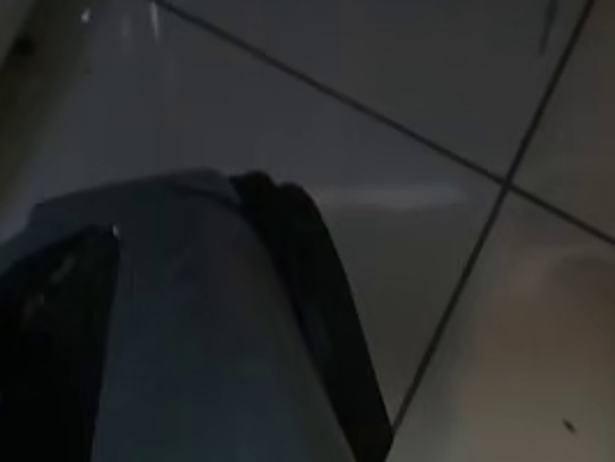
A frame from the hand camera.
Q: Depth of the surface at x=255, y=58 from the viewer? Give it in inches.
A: 19.3 in
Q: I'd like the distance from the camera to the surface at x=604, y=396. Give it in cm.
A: 48.5 cm
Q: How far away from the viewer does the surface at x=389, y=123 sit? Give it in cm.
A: 49.6 cm
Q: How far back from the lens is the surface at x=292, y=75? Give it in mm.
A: 493 mm
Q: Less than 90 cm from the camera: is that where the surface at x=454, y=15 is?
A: yep
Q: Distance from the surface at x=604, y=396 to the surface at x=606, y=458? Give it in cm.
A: 3.1 cm
